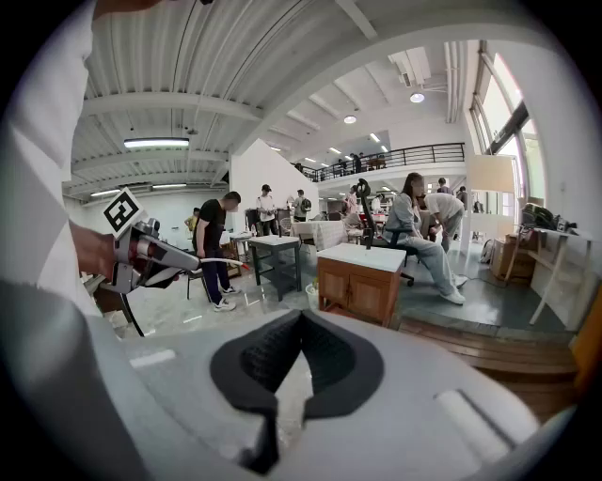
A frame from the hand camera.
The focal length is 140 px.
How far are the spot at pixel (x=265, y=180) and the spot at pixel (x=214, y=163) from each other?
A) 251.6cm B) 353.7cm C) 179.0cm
C
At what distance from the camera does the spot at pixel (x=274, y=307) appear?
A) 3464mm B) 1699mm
B
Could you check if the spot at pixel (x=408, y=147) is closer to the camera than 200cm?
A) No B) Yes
A
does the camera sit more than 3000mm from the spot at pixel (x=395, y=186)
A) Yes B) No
A
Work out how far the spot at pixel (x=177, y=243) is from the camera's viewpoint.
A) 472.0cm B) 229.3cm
A
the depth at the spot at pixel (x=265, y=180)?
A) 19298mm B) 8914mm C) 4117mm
C
